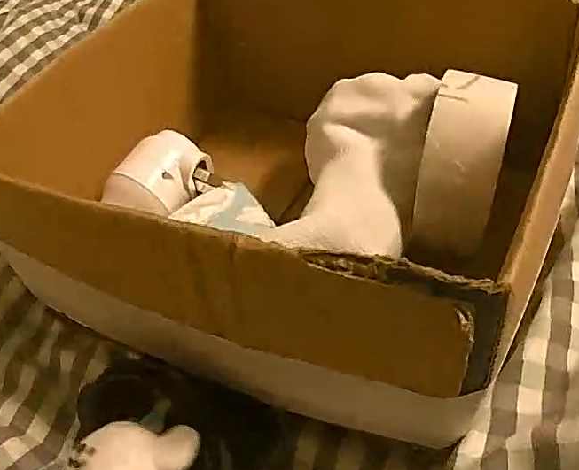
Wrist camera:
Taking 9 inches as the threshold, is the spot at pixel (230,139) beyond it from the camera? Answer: yes
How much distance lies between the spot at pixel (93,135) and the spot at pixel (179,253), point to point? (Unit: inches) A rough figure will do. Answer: 6
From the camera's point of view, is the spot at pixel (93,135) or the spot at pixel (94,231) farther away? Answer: spot at pixel (93,135)
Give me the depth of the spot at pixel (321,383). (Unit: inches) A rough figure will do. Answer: 6
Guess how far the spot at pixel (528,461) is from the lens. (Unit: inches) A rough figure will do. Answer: 6
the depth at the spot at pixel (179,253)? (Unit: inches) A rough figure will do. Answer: 6
